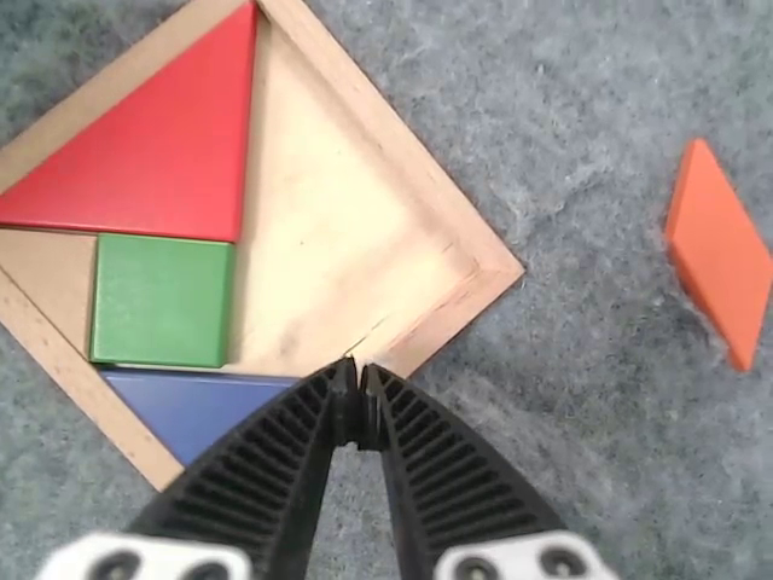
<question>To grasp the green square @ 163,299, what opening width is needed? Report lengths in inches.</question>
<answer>1.5</answer>
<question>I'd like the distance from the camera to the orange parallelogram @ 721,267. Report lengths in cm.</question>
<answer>17.5</answer>
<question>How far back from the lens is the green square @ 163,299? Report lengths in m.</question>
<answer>0.156</answer>
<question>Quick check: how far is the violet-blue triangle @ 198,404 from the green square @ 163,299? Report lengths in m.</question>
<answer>0.032</answer>
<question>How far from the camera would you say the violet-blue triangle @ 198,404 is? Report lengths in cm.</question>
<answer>15.9</answer>
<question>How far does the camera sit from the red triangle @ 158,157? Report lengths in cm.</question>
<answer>15.7</answer>
